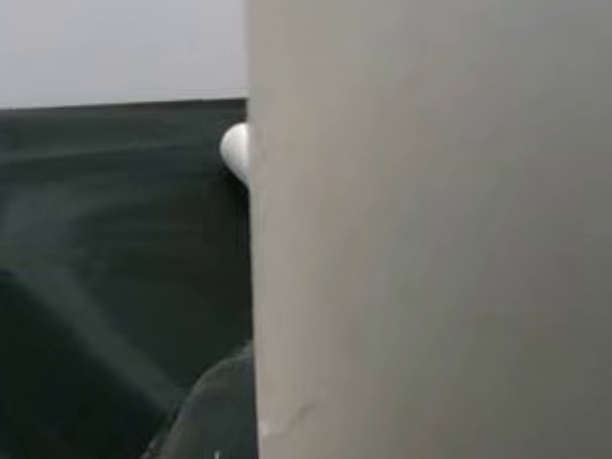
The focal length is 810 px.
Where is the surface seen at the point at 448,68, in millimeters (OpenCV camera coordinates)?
(9, -10, 49)

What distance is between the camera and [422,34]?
49mm

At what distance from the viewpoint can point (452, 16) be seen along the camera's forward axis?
1.89 inches

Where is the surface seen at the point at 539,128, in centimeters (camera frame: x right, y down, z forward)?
(1.4, -0.6, 4.8)

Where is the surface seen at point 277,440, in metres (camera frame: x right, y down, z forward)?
(-0.002, 0.015, 0.056)

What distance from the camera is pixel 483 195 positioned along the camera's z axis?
50mm

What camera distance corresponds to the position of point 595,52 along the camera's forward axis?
0.151ft

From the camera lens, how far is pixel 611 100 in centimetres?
4.7

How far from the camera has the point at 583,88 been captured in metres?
0.047

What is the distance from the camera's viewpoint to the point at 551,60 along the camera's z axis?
0.153 ft

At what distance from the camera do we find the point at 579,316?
0.168 ft

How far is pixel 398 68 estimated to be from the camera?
0.051m
